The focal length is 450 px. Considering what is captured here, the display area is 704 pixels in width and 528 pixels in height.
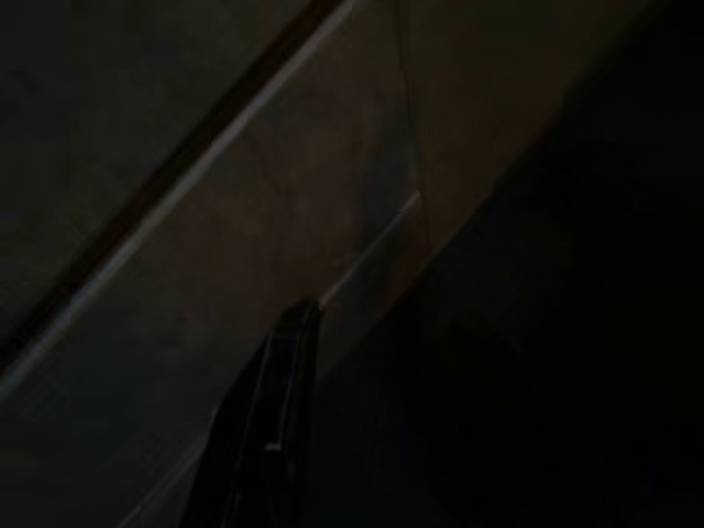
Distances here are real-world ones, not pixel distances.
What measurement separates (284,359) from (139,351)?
0.206 m

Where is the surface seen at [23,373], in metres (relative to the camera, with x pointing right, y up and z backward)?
(-0.153, -0.052, -0.202)

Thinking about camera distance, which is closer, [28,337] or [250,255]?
[28,337]

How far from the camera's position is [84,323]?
0.212 meters

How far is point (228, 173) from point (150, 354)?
0.123 m

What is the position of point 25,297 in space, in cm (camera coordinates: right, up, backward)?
(-13.7, -1.5, -18.2)

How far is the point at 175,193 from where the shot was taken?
208 millimetres

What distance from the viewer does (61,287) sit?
19.2 cm

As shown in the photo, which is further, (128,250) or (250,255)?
(250,255)

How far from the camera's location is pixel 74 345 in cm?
21.5

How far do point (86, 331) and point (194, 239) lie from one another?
68mm

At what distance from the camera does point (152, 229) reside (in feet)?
0.689

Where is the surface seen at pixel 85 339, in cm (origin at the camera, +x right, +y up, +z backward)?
(-13.4, -3.9, -21.8)

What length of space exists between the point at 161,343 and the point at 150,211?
98mm

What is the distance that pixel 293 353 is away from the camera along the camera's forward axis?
84 millimetres

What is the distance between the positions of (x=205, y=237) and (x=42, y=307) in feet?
0.264

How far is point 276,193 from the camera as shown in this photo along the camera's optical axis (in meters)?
0.262

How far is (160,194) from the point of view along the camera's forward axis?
202 millimetres

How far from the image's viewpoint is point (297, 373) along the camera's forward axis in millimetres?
81
